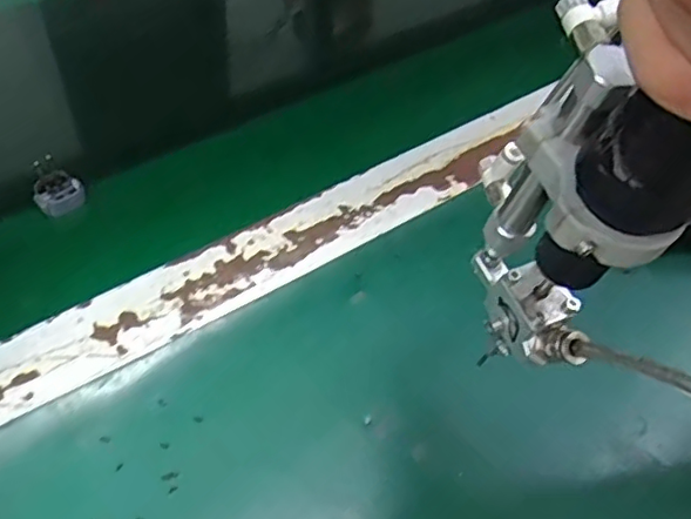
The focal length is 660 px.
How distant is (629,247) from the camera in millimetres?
184

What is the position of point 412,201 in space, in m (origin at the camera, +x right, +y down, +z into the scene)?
(0.043, -0.037, 0.425)

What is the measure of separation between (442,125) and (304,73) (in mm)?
484

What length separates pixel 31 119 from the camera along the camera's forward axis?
100.1cm

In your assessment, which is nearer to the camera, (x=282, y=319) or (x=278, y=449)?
(x=278, y=449)

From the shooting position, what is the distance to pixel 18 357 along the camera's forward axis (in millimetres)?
332

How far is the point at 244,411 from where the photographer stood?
0.329 meters

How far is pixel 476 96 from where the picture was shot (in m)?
0.535

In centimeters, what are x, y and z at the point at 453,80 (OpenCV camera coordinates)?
(8.7, -14.4, 53.6)

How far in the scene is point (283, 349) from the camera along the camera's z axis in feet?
1.166

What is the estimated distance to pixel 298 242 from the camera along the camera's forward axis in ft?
1.302

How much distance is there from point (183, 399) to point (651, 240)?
23.1 cm

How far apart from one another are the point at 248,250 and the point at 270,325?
53mm

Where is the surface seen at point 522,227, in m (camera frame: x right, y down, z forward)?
(0.063, -0.011, 0.238)

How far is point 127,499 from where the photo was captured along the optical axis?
0.296 m

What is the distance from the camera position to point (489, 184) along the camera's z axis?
0.838 feet

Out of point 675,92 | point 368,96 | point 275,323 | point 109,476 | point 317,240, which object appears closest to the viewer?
point 675,92

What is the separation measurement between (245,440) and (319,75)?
2.526ft

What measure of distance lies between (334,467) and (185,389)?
8.4cm

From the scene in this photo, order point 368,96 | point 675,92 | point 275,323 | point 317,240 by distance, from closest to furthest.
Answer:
point 675,92 → point 275,323 → point 317,240 → point 368,96

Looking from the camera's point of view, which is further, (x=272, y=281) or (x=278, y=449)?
(x=272, y=281)

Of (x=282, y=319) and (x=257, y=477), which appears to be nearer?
(x=257, y=477)

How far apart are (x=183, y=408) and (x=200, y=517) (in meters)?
0.053
